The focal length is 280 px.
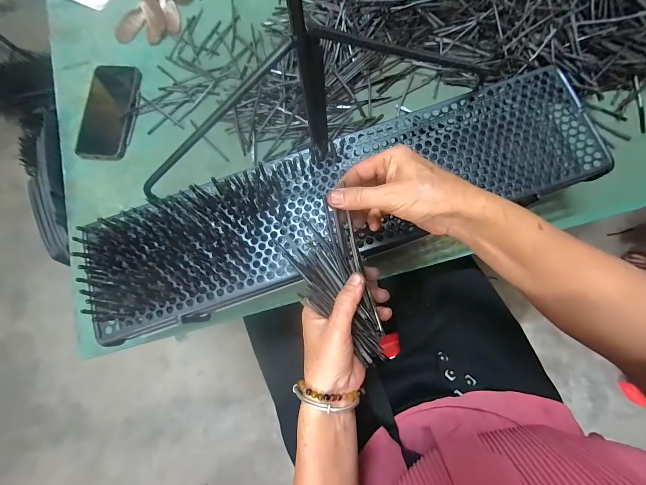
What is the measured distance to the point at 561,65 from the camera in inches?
15.96

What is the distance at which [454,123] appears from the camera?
33.5 centimetres

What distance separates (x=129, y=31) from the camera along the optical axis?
0.489 metres

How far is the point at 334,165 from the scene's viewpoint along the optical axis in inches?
13.21

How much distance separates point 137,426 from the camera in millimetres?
952

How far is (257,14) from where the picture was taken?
1.595 feet

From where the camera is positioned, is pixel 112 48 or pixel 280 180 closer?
pixel 280 180

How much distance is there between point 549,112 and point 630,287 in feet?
0.714

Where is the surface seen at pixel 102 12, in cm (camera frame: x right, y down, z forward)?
(-39.4, -41.0, 50.2)

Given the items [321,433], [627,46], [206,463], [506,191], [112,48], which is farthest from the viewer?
[206,463]

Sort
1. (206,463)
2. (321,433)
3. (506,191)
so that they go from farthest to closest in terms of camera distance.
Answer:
(206,463)
(506,191)
(321,433)

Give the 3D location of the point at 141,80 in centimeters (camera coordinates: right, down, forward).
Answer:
(-30.5, -27.2, 47.4)

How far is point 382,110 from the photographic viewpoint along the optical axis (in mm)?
436

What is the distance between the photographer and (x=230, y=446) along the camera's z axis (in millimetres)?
951

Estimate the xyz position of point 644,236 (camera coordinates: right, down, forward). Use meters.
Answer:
(1.153, -0.021, 1.011)

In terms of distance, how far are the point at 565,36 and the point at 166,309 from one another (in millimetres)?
648

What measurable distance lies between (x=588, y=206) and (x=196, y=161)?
1.874 ft

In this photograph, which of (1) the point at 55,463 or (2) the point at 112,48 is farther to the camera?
(1) the point at 55,463

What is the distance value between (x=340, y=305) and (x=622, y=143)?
1.601 ft

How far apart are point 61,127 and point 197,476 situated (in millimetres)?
1082

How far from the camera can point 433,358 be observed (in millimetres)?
398

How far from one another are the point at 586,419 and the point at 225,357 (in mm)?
1154
